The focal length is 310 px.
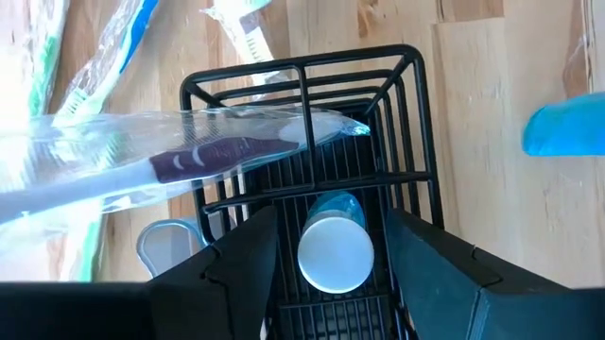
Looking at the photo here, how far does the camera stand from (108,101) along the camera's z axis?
198mm

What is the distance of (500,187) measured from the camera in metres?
0.18

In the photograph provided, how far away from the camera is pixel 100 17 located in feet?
0.64

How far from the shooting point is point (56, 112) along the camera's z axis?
0.653 feet

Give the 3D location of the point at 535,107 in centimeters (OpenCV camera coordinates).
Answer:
(13.7, -3.9, 18.0)

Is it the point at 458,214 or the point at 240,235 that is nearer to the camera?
the point at 240,235

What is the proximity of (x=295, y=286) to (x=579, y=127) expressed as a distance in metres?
0.17

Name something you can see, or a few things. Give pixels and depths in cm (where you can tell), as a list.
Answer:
- clear wrapper (204, 158)
- white cap (337, 254): 7.8 cm
- small black wire caddy (406, 112)

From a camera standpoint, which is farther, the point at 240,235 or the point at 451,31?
the point at 451,31

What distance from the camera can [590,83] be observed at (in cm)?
17.8

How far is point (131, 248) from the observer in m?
0.20

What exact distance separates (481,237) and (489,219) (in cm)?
1.2

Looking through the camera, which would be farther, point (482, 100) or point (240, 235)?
point (482, 100)

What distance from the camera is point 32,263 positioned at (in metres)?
0.20

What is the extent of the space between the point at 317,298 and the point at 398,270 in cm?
10.0

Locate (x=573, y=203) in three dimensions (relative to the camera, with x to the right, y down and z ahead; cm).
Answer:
(15.9, 1.8, 17.9)

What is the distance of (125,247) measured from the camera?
198 millimetres

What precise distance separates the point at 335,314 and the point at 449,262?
0.435 ft
